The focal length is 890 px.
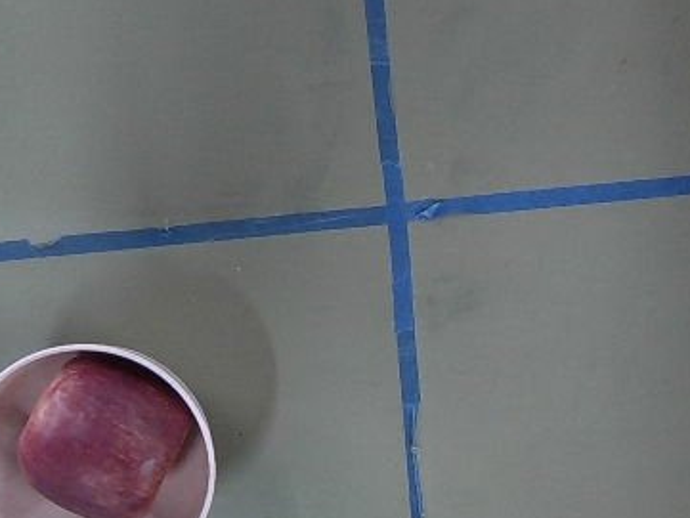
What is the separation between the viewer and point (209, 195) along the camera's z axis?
462mm

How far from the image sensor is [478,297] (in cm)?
46.6

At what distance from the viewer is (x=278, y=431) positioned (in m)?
0.47

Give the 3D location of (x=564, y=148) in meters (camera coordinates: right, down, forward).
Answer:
(0.114, -0.057, 0.458)

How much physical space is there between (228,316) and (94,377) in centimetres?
7.6

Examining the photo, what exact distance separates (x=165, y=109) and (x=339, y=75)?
3.55 inches

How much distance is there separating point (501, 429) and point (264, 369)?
13.1cm

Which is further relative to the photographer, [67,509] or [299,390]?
[299,390]

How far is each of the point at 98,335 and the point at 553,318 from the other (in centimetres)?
24.0

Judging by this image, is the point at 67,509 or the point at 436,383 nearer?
the point at 67,509

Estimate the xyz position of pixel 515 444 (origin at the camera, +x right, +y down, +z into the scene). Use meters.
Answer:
(0.092, 0.100, 0.473)

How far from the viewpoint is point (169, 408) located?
1.427 feet

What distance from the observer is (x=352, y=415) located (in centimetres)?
47.3

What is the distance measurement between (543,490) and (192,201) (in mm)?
243

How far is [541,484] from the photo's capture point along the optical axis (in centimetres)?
47.5

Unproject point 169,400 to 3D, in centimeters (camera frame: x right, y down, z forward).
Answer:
(-8.6, 7.0, 43.8)

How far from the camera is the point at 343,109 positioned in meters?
0.46

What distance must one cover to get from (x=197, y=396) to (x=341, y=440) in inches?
3.16

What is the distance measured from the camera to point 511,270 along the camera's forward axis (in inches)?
18.28

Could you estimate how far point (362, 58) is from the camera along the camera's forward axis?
17.89 inches
